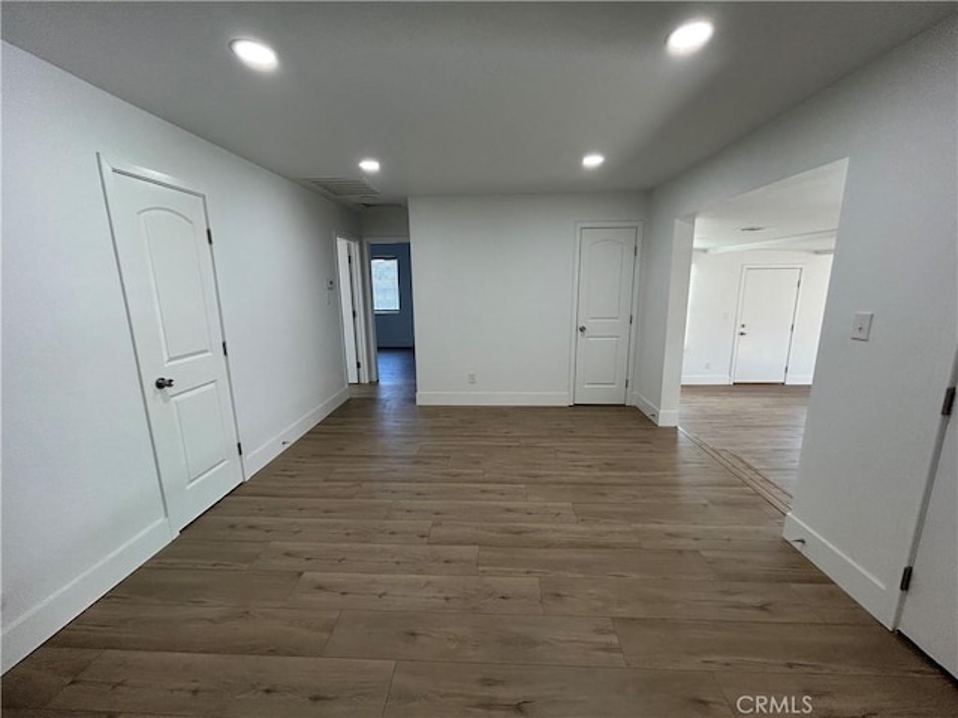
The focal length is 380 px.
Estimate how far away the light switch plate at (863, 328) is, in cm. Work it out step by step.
Opposite edges: (864, 312), (859, 341)
Physical size ≈ 13.5 cm
Size in pixels = √((864 - 859)² + (341 - 312)²) = 29 px
Depth = focal length × physical size / size in pixels = 380 × 13.5 / 29 = 176.9 cm
